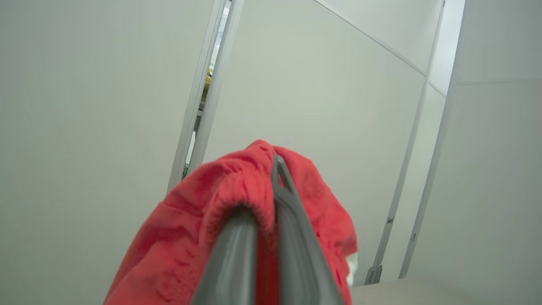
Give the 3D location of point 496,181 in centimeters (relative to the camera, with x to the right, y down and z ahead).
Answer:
(82.5, 11.4, 70.8)

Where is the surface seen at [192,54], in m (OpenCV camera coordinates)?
(-0.210, -0.265, 0.565)

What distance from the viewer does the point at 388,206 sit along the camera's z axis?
1168 millimetres

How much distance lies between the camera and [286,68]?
27.58 inches

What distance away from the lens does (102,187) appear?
0.514 meters

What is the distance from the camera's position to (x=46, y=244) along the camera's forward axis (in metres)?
0.470

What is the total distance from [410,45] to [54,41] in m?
1.265

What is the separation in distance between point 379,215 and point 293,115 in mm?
815

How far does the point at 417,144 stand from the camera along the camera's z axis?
1071 mm

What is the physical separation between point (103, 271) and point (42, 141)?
369mm

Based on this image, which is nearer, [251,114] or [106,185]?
[106,185]

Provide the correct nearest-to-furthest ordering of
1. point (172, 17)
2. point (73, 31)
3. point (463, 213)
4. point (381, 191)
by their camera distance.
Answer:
point (73, 31) → point (172, 17) → point (463, 213) → point (381, 191)

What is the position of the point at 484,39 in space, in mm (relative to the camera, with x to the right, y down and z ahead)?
(878, -455, 785)

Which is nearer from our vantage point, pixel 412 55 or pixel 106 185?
pixel 106 185

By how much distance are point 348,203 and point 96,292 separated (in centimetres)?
97.2

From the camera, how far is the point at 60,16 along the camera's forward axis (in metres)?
0.420

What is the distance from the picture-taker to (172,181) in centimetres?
59.7

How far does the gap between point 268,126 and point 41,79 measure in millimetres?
577

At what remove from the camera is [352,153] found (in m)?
0.935

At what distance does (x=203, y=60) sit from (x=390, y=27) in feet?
2.652

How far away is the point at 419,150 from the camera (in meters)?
1.087

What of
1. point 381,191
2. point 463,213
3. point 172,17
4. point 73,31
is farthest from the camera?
point 381,191

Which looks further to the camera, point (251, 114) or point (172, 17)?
point (251, 114)
